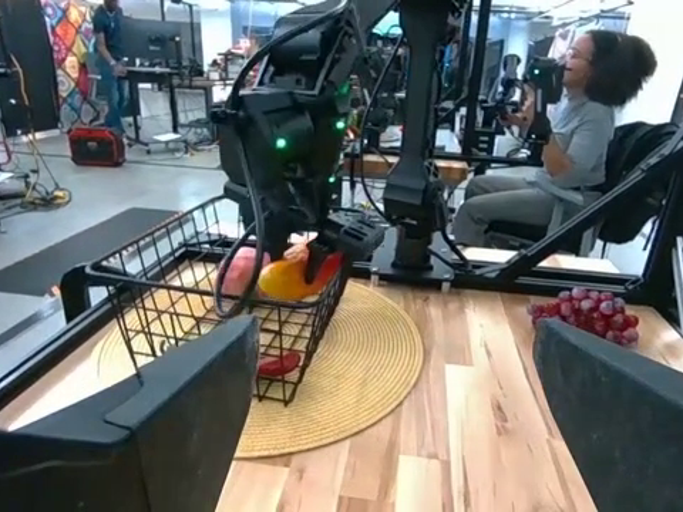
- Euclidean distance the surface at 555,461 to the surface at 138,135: 555.6 cm
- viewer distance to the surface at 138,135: 516.6 cm
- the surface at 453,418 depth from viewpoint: 43.2 cm
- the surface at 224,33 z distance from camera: 493.2 cm
